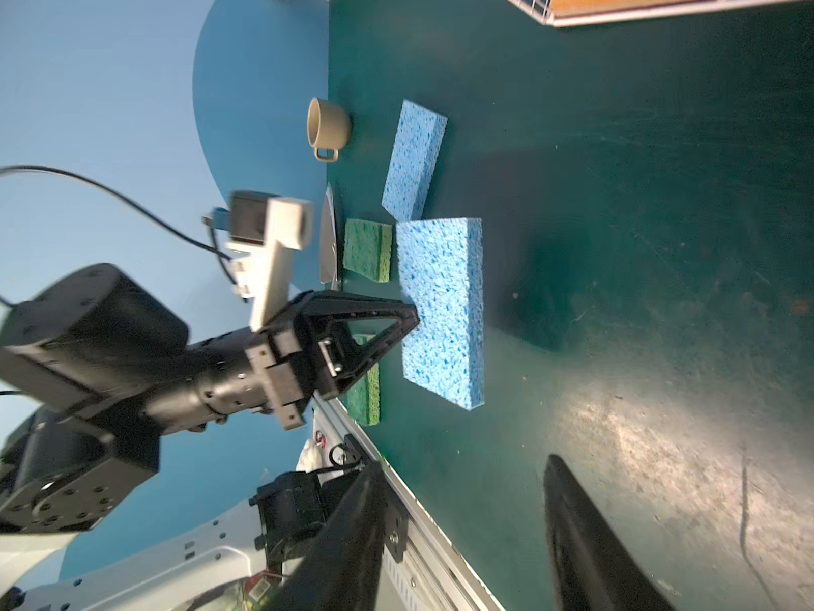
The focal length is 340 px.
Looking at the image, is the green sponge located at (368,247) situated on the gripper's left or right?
Left
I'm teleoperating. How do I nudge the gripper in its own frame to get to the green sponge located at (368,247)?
Left by 4.8 in, then down by 2.9 in, then forward by 14.8 in
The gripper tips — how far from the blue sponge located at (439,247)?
6.2 in
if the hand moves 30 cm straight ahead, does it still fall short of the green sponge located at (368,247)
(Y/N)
Y
